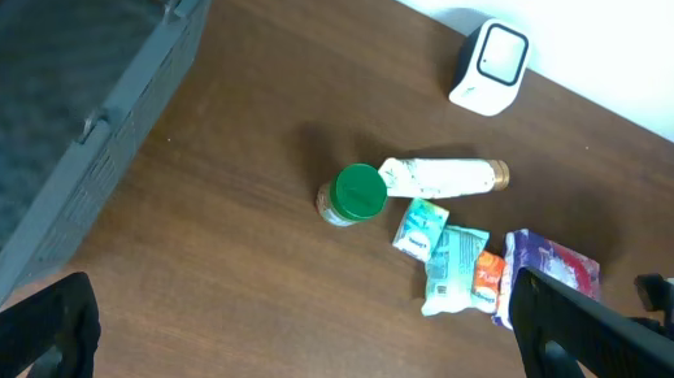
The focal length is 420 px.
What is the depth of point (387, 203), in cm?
60.3
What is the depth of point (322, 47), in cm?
65.7
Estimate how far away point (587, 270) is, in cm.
59.1
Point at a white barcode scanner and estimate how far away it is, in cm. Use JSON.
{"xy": [494, 55], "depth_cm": 64.3}
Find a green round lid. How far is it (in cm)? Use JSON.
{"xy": [359, 187], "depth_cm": 50.5}
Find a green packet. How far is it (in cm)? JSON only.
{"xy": [425, 217], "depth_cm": 57.7}
